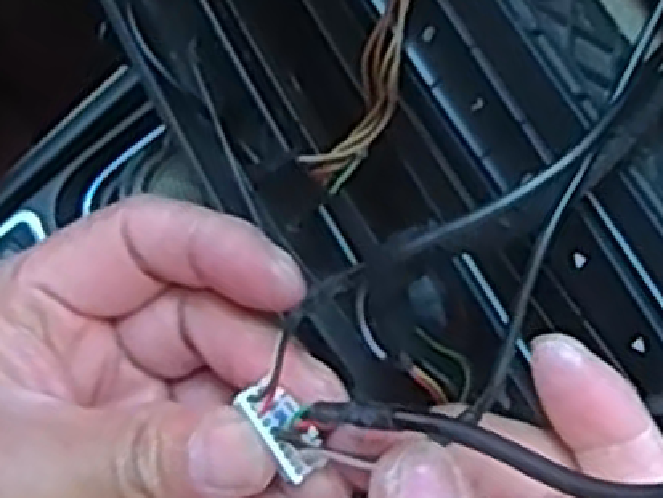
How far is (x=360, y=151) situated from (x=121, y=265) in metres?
0.066

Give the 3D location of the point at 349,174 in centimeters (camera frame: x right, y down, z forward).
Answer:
(0.5, -1.9, 29.2)

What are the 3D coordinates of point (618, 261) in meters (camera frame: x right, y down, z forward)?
(0.060, 0.002, 0.237)

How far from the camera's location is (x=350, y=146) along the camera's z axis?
289 mm

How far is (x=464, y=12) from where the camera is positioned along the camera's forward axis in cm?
25.7

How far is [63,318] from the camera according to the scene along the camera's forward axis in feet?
0.870

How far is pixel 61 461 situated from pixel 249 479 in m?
0.039

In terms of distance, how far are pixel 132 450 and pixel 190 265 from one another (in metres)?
0.040

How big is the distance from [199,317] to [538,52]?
0.311 feet

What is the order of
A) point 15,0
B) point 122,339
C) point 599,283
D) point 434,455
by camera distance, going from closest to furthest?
1. point 434,455
2. point 599,283
3. point 122,339
4. point 15,0

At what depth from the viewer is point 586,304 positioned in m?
0.244

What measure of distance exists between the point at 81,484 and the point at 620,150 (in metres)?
0.129

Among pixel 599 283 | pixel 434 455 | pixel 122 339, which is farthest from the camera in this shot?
pixel 122 339

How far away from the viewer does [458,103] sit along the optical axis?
0.857 feet

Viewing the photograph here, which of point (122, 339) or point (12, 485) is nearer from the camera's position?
point (12, 485)

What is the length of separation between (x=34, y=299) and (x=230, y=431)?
2.25 inches

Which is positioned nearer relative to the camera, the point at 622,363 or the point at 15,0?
the point at 622,363

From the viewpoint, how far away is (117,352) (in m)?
0.273

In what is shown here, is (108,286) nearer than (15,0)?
Yes

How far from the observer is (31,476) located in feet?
0.784

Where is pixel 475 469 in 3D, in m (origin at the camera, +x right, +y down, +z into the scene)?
(0.029, 0.045, 0.235)

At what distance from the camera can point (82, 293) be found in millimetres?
263

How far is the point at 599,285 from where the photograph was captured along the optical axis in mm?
243
